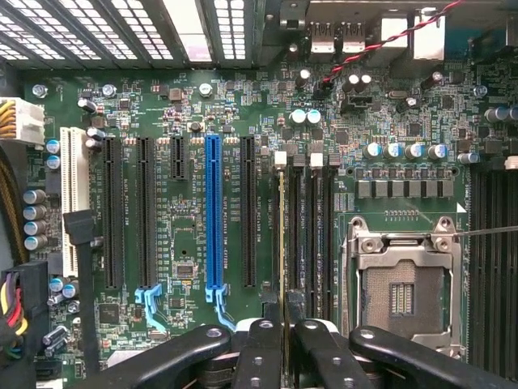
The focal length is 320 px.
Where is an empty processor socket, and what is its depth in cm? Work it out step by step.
Location: (403, 292)
Endpoints: (349, 280), (460, 283)
Span in pixels = sqrt((460 - 349)^2 + (283 - 280)^2) = 111 px
Actual span: about 7.0 cm
Depth = focal length * actual span / span in pixels = 320 * 7.0 / 111 = 20.2 cm
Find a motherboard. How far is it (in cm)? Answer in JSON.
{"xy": [185, 105], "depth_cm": 19.3}
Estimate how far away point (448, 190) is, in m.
0.193
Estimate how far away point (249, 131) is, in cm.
19.4
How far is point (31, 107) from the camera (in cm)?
17.9
